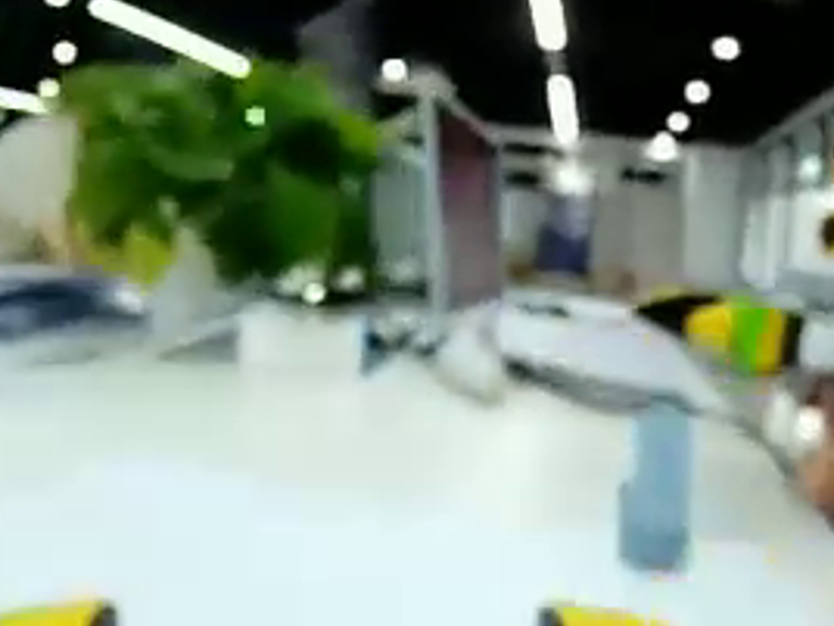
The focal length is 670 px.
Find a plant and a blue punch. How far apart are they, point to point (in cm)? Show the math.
Plant: pixel (259, 166), depth ≈ 50.5 cm
Blue punch: pixel (658, 478), depth ≈ 22.8 cm
Difference across the image ≈ 25.5 cm
Depth difference = 50.5 − 22.8 = 27.7 cm
Distance = √(difference across the image² + depth difference²) = √(25.5² + 27.7²) = 37.7 cm
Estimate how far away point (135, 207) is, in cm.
52.6
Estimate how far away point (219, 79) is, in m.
0.553
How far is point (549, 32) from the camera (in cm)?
470.2
